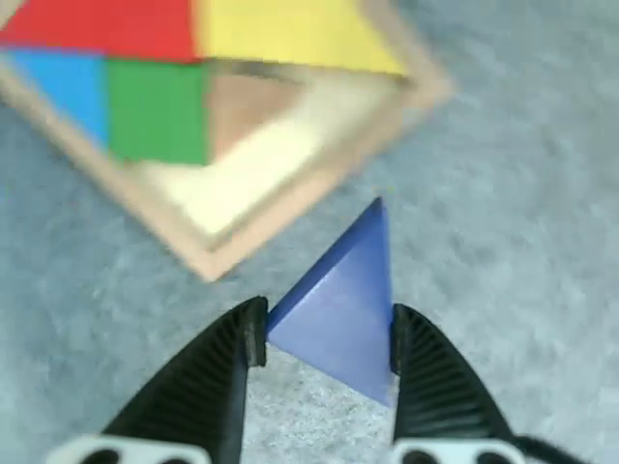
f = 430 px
Taking depth into account, the square wooden tray @ (205, 258) and the surface at (148, 88) are 0.067 m apart.
Between the surface at (560, 284) and the surface at (148, 88), the one lying at greater depth is the surface at (560, 284).
Relative to the camera, the square wooden tray @ (205, 258) sits at a depth of 0.176 m.
Subtracting the depth of the surface at (416, 112) from that of the surface at (468, 272) gives 0.032 m.
The distance from the camera to the surface at (240, 35) is 0.145 m.
Going straight from the surface at (240, 35) to the surface at (468, 272) covers 0.129 m.
The surface at (560, 284) and the surface at (416, 112) are 0.102 m apart.
The actual distance between the surface at (349, 127) and the surface at (475, 46) is close to 0.053 m.
